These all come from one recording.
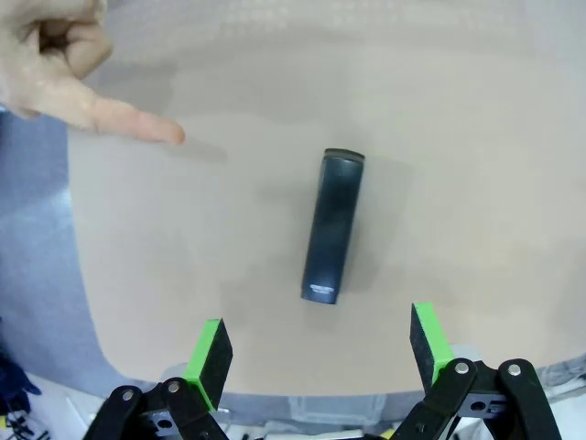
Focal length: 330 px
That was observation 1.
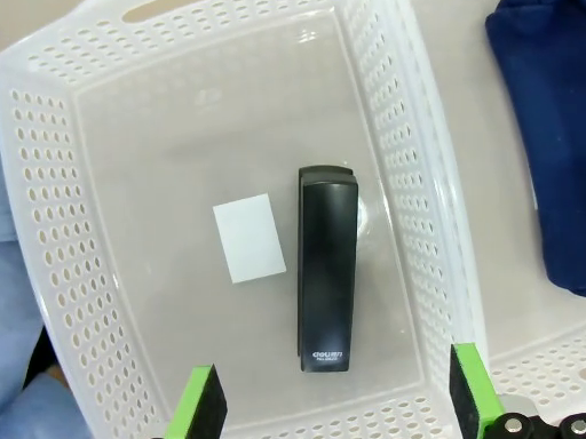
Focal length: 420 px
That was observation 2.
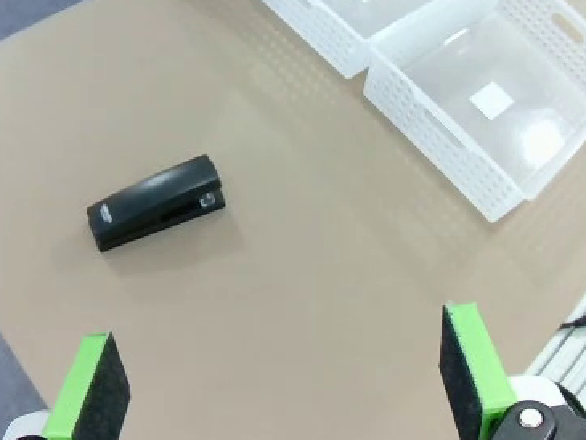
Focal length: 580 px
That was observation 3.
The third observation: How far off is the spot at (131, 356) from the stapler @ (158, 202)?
12.7 centimeters
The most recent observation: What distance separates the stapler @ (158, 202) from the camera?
46.8 centimeters
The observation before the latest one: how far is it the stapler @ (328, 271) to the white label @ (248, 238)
6.5 centimeters
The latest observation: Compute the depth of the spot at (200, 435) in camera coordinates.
43.5 centimeters
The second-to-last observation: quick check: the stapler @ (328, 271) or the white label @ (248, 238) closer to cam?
the stapler
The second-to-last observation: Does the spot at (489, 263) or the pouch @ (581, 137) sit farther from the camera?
the spot at (489, 263)
